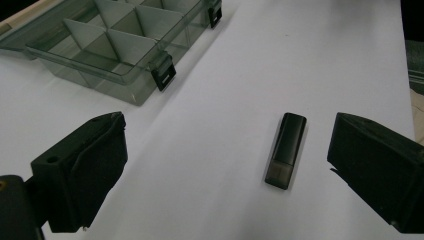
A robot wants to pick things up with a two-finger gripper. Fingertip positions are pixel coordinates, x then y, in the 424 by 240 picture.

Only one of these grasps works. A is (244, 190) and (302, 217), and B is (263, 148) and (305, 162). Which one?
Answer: B

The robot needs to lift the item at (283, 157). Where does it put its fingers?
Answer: [[260, 141], [313, 157]]

